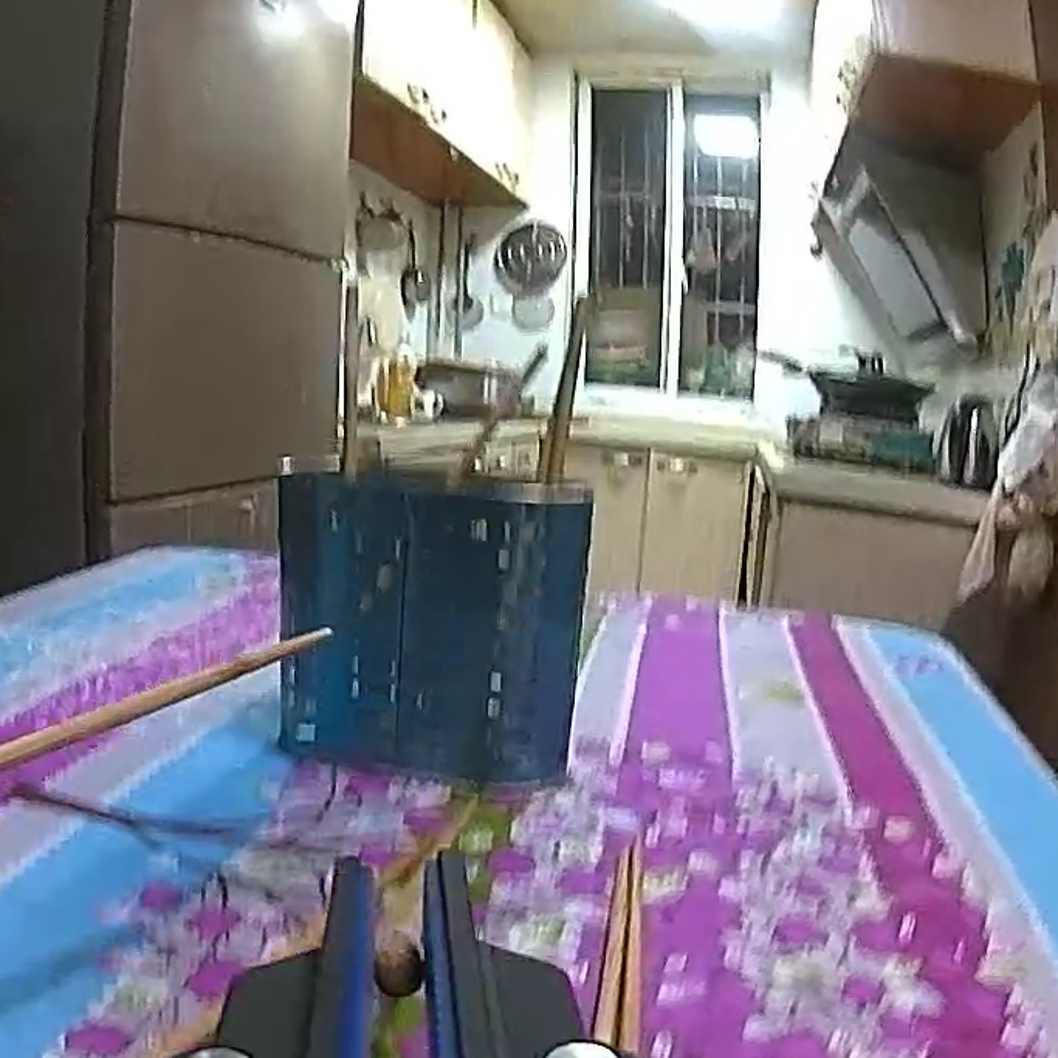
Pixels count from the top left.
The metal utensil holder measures 13.8 centimetres across.
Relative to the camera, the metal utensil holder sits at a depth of 41.5 centimetres.
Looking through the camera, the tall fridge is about 91.9 centimetres away.
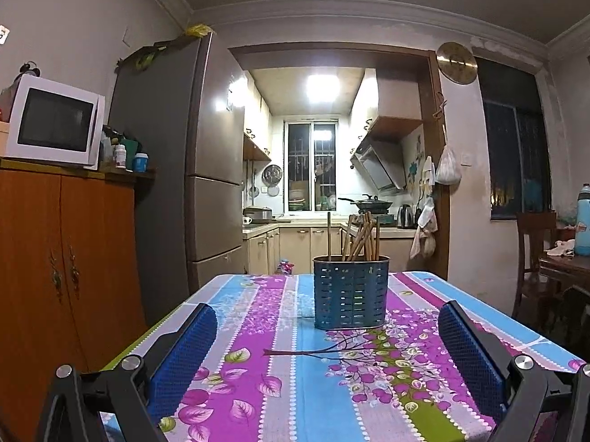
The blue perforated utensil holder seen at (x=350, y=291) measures 14.1 centimetres across.
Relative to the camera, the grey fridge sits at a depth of 100.3 centimetres.
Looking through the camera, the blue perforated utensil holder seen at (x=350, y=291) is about 51.5 centimetres away.
